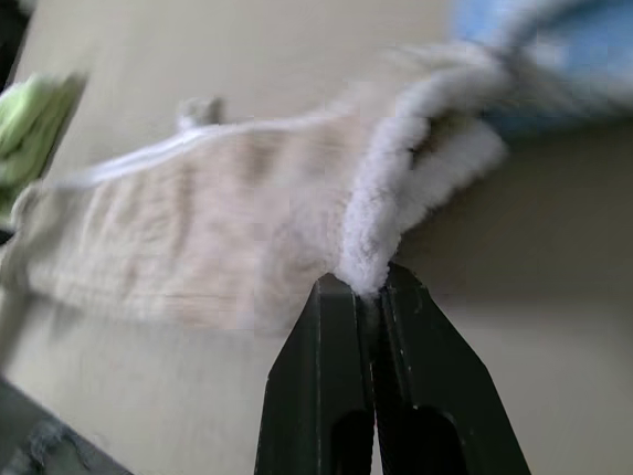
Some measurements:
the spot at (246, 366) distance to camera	19.6 cm
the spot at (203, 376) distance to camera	21.7 cm
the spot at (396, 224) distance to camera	8.5 cm
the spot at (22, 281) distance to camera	35.7 cm
